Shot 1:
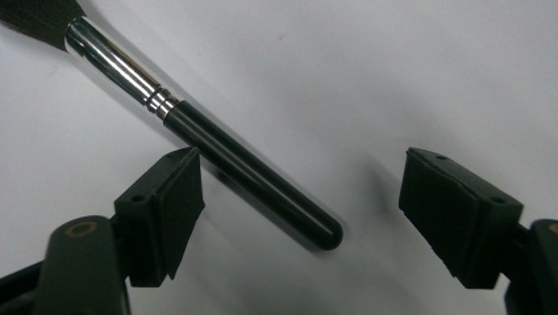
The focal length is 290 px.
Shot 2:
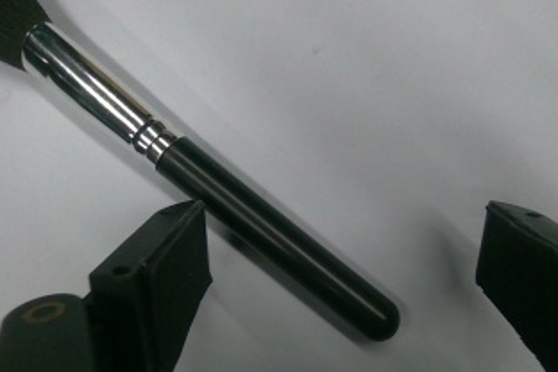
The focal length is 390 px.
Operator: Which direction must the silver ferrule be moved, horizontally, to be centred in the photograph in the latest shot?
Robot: Right
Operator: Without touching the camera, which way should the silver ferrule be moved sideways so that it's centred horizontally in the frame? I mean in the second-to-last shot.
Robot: Right
